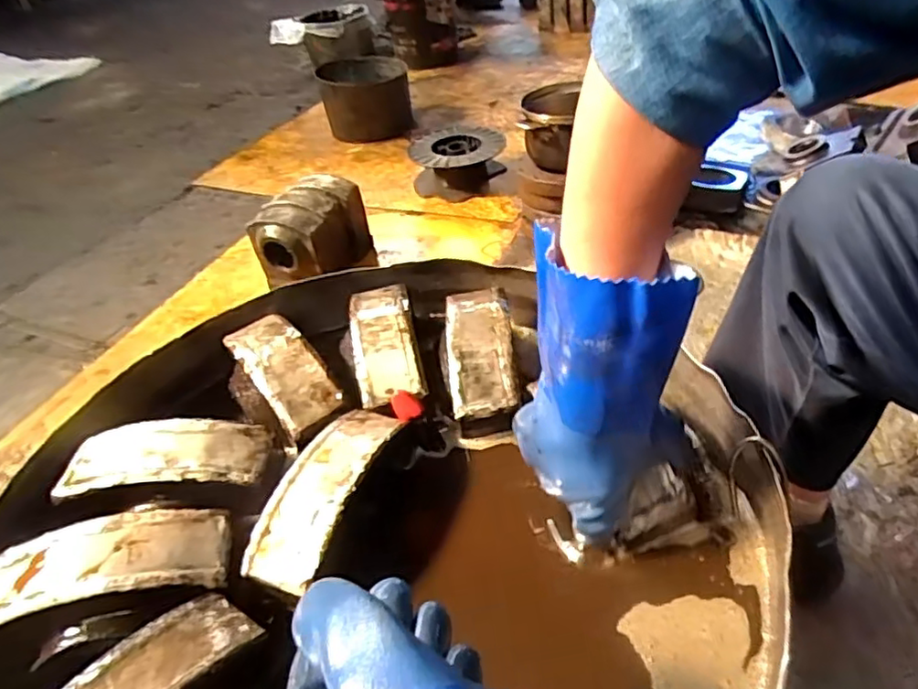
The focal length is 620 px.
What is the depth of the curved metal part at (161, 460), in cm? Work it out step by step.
Opposite edges: (66, 466), (273, 448)
Physical size ≈ 17.1 cm
Size in the image = √((273 − 66)² + (466 − 448)²) = 208 px
Depth = focal length × physical size / size in the image = 620 × 17.1 / 208 = 51.0 cm
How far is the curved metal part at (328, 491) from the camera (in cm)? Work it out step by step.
Opposite edges: (366, 410), (263, 585)
Physical size ≈ 15.8 cm
Size in the image = √((366 − 263)² + (585 − 410)²) = 203 px
Depth = focal length × physical size / size in the image = 620 × 15.8 / 203 = 48.3 cm
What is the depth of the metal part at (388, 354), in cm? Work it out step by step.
Opposite edges: (362, 292), (384, 406)
Physical size ≈ 11.3 cm
Size in the image = √((384 − 362)² + (406 − 292)²) = 116 px
Depth = focal length × physical size / size in the image = 620 × 11.3 / 116 = 60.4 cm
